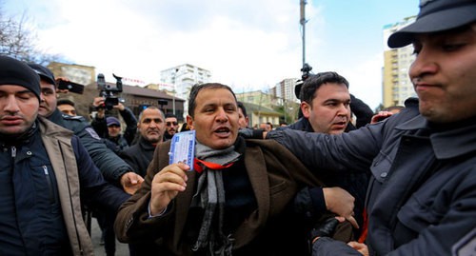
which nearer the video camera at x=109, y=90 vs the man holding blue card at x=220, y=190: The man holding blue card
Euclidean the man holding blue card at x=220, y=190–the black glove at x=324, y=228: 36.0 cm
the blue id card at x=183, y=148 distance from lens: 97.2 cm
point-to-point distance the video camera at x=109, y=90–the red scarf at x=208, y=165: 180.9 cm
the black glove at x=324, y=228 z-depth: 103.4 cm
